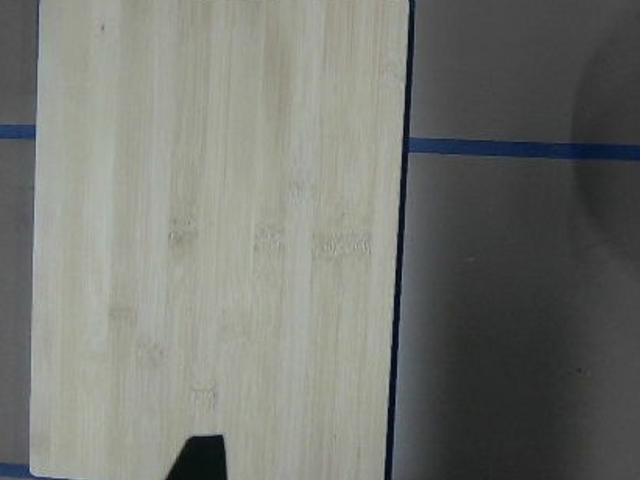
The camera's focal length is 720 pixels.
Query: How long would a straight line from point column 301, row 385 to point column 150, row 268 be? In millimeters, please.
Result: About 124mm
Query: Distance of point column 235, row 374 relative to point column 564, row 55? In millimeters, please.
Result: About 297mm
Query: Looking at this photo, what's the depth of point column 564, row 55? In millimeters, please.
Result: About 444mm
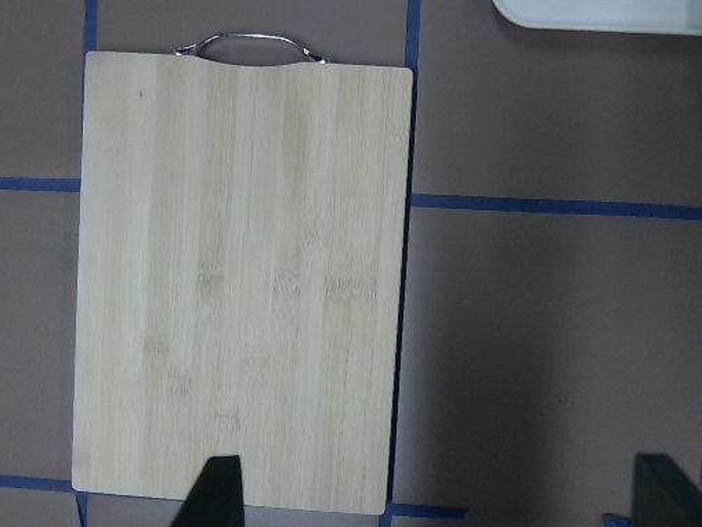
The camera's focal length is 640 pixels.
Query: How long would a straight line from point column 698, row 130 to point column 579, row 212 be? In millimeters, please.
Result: About 102mm
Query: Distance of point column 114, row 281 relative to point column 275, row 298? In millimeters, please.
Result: About 119mm
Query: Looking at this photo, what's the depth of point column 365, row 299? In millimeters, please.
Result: About 464mm
